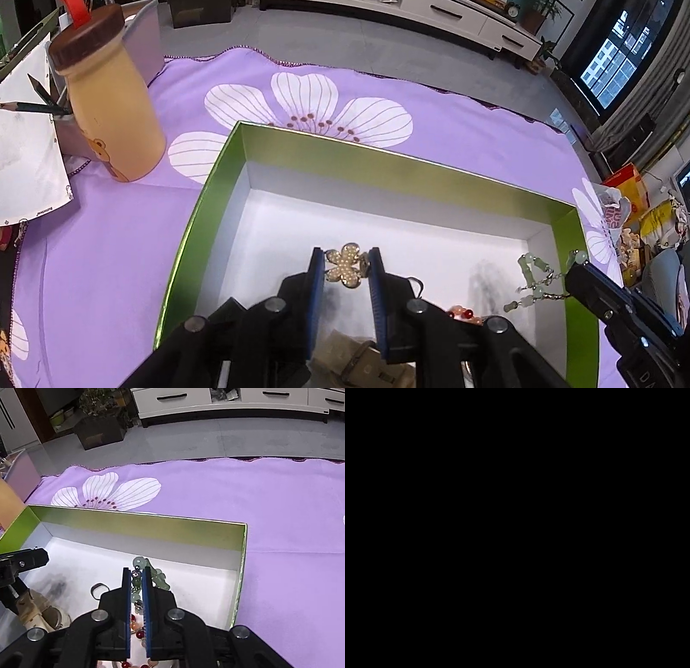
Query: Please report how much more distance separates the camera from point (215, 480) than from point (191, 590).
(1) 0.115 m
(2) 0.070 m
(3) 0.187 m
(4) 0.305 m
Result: (1)
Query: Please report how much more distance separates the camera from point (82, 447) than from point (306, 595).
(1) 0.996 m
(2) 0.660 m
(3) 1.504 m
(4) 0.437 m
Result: (3)
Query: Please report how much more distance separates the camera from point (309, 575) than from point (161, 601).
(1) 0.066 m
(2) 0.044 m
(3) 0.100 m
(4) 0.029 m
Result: (3)
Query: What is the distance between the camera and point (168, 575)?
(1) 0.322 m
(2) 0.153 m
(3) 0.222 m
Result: (3)
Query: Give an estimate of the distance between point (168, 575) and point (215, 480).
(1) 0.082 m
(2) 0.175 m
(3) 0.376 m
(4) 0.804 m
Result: (2)
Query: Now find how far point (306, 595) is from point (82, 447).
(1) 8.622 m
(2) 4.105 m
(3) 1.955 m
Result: (3)
